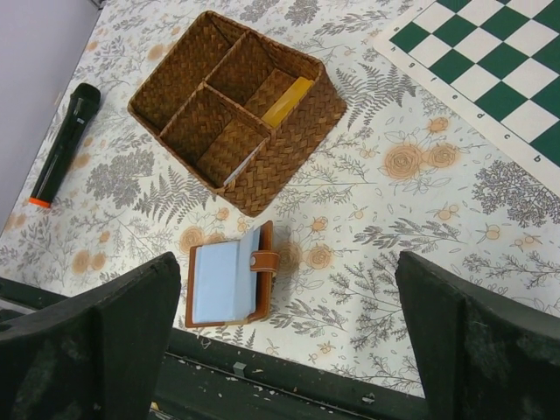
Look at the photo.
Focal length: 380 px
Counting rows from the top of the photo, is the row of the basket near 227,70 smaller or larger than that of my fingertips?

Smaller

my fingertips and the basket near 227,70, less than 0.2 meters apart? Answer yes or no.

No

